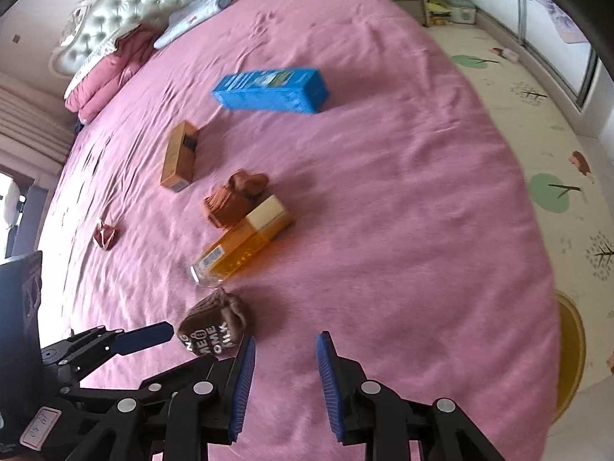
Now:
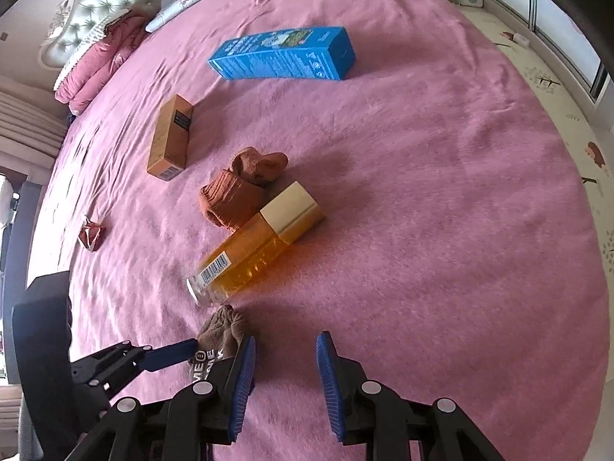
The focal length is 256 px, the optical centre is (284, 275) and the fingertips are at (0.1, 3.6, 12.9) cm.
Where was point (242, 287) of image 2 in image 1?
[232, 273]
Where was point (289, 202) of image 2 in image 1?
[267, 210]
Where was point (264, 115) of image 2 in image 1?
[254, 141]
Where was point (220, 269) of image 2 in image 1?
[216, 257]
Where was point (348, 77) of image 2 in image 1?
[321, 110]
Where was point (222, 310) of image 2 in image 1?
[219, 292]
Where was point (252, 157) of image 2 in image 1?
[242, 177]
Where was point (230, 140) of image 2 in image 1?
[227, 161]
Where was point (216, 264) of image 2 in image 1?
[213, 254]
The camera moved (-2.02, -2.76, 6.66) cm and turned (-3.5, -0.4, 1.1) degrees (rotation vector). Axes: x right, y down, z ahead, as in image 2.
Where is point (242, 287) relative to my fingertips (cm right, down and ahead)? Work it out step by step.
Match in image 1: (232, 273)
Lens distortion: small
Without the rotation = (232, 273) rotated by (3.5, 0.4, -1.1) degrees = (234, 258)
Shift in y = 258 - 287 = -29 px
Pixels from centre = 258 - 275 = -17 px
Depth = (focal length * move down - pixels from centre * move ahead) / shift = (256 * (-2.76) - (-17) * 6.66) / (-29) = (-706.56 - (-113.22)) / (-29) = -593.34 / (-29) = 20.5 cm
Right of the camera = (x - centre x) * depth / focal length = (242 - 284) * 20.5 / 256 = -3.4 cm
Down from the camera = (y - centre y) * depth / focal length = (287 - 275) * 20.5 / 256 = 1.0 cm
From the fingertips = (right, down, depth) - fingertips = (-3.4, 1.0, 20.5) - (0.1, 3.6, 12.9) = (-3.5, -2.6, 7.6) cm
Between the fingers? no
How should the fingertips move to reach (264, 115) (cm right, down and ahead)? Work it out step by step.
Match in image 1: (254, 141)
Lens distortion: too large to triangulate
Estimated depth ≈ 22.7 cm
Right of the camera ≈ -2.1 cm
Down from the camera ≈ -16.7 cm
From the fingertips = (right, down, depth) - fingertips = (-2.1, -16.7, 22.7) - (0.1, 3.6, 12.9) = (-2.2, -20.3, 9.8) cm
Between the fingers? no
